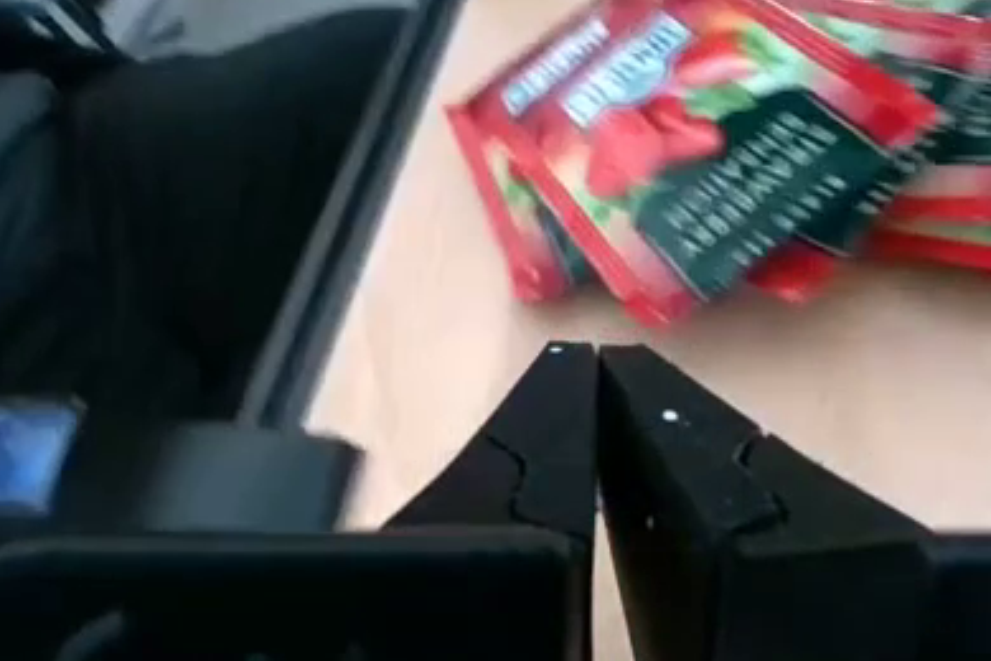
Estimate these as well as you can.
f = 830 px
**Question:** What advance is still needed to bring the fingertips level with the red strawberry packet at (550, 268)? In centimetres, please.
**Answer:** The remaining forward travel before the fingers are even with the red strawberry packet at (550, 268) is 7.0 cm.

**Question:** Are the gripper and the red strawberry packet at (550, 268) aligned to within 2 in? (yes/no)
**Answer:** Yes

